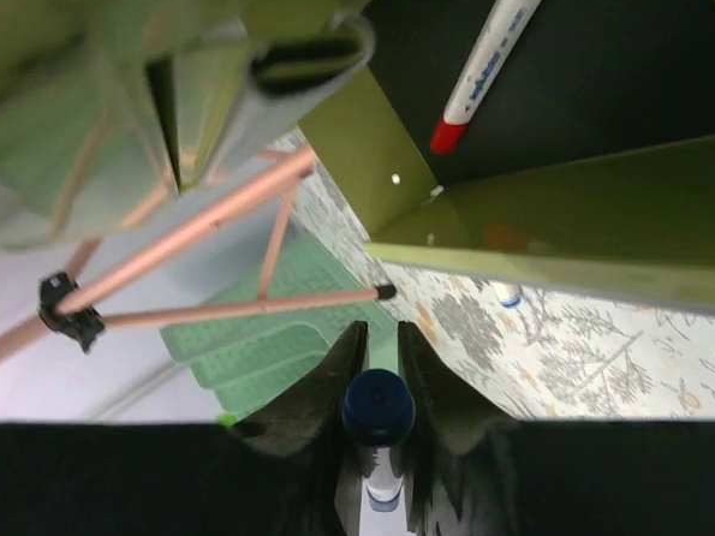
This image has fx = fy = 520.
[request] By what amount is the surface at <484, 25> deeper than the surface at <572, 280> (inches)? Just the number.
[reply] 2.3
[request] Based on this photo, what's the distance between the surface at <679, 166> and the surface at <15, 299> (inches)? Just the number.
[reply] 29.4
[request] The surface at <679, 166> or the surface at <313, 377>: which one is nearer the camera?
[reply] surface at <313, 377>
